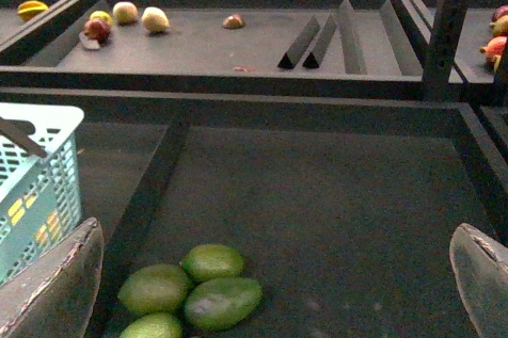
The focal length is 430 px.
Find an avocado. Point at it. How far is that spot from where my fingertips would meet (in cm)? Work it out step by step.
Where the fingertips would meet: pixel (275, 237), depth ≈ 10.0 cm
Avocado: pixel (221, 302), depth ≈ 51.3 cm
Ahead = object depth − fingertip depth = 51.3 − 10.0 = 41.3 cm
Right of the fingertips ≈ -3.2 cm
Down from the fingertips ≈ 17.2 cm
Total distance = √(ahead² + right² + down²) = √(41.3² + (-3.2)² + 17.2²) = 44.9 cm
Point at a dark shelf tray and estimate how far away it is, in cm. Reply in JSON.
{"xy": [342, 197], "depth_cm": 73.0}
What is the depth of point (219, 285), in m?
0.533
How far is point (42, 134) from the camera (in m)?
0.585
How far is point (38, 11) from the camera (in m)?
1.533
